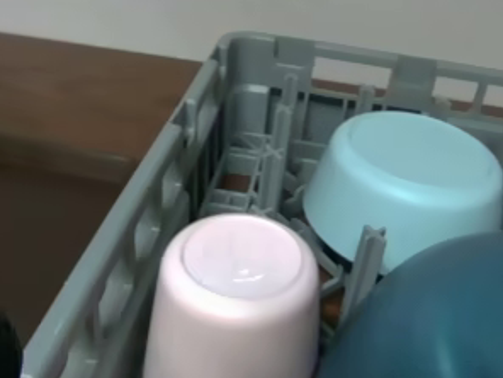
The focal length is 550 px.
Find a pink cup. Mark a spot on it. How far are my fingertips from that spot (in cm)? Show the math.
Where the fingertips would meet: at (279, 355), depth ≈ 9.5 cm
Pink cup: at (235, 326), depth ≈ 18.0 cm
Ahead = object depth − fingertip depth = 18.0 − 9.5 = 8.5 cm
Right of the fingertips ≈ -1.5 cm
Down from the fingertips ≈ 2.2 cm
Total distance = √(ahead² + right² + down²) = √(8.5² + (-1.5)² + 2.2²) = 8.9 cm
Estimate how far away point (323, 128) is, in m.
0.457
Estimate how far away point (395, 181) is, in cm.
28.0
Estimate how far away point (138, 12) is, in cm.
60.4
